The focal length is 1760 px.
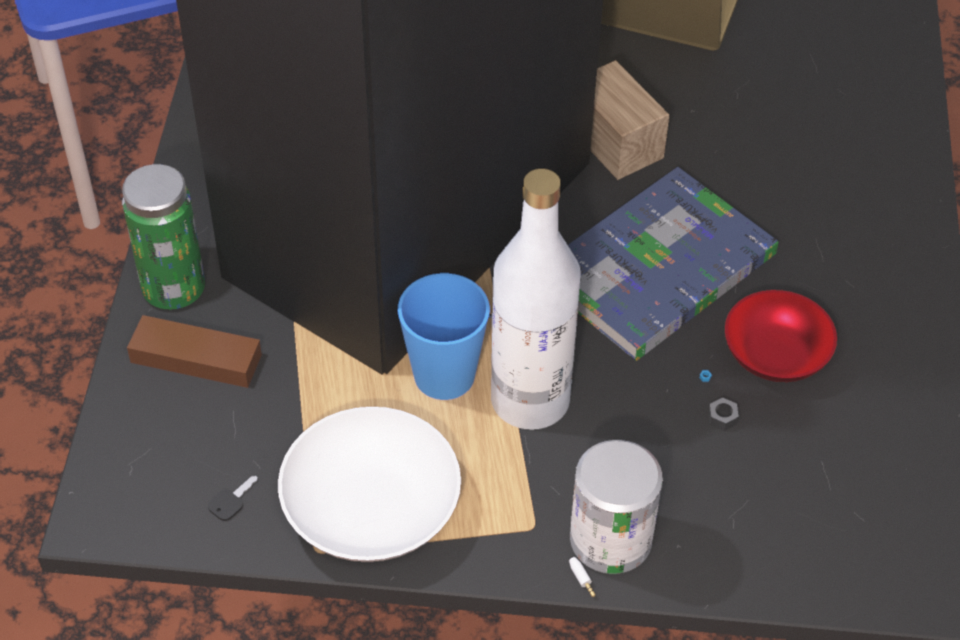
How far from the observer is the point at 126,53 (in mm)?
3300

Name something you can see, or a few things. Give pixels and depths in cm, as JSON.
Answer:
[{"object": "key", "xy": [229, 501], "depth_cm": 161.1}, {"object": "cup", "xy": [444, 320], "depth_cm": 169.0}]

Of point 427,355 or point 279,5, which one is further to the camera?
point 427,355

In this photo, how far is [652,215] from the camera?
1.814m

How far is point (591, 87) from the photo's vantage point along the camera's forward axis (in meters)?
1.787

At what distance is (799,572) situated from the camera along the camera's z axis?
1.575m

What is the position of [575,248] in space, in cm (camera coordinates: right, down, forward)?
(9.7, -7.2, 178.5)

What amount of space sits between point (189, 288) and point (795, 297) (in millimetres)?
596

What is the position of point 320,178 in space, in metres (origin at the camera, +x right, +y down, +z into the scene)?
(-0.139, -0.123, 1.538)

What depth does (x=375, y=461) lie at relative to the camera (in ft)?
5.372

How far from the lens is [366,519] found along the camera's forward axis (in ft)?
5.244

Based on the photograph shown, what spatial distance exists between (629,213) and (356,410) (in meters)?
0.379

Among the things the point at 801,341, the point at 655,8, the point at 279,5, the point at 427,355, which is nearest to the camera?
the point at 279,5

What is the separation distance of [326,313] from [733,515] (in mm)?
430

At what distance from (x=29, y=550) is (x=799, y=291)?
1.361 m

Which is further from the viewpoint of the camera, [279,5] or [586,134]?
[586,134]

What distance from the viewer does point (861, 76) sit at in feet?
6.473

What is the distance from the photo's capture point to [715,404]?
1672mm
